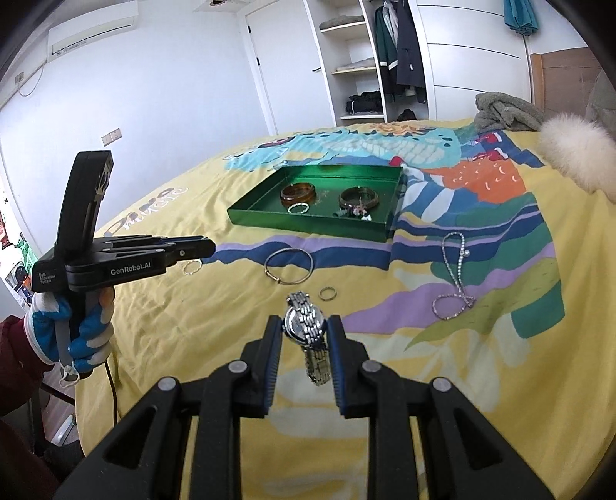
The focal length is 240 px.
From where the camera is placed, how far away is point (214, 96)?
182.8cm

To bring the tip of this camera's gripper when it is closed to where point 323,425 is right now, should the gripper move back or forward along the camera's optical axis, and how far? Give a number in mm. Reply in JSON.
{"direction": "forward", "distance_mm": 26}

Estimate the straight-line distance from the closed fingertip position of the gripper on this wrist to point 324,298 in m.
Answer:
0.143

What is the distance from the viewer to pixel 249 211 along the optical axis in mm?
409

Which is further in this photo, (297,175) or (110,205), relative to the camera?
(110,205)

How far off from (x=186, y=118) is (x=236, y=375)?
233.9 centimetres

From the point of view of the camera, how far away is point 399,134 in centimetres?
75.3

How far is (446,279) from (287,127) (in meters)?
2.703

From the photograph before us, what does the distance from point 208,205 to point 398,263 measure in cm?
49.7

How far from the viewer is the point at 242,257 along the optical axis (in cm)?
36.2

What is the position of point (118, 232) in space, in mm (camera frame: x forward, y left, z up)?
(630, 647, 93)

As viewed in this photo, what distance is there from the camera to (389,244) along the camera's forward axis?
31.6 centimetres

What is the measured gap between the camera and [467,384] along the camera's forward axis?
5.38 inches

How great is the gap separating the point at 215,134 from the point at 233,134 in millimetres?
230

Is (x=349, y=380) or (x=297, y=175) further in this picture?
(x=297, y=175)

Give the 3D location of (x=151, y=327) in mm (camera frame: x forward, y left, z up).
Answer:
(293, 234, -105)

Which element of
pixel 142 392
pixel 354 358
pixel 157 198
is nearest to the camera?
pixel 354 358

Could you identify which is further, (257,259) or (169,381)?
(257,259)

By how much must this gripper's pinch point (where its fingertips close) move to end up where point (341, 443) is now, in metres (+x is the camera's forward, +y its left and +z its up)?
(0.010, -0.027, -0.105)

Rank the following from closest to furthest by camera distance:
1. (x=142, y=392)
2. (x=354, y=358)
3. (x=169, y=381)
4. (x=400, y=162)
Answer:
(x=169, y=381)
(x=354, y=358)
(x=142, y=392)
(x=400, y=162)

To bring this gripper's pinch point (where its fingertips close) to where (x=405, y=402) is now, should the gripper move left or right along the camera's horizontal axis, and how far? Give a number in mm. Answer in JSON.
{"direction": "right", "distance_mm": 30}

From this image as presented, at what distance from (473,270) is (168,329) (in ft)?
1.335

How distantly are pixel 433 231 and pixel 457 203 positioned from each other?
0.084 meters

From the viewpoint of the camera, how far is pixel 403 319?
214 mm

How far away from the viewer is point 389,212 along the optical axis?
0.319m

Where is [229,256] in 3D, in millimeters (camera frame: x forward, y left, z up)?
(374, 123, 5)

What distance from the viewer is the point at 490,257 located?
0.742ft
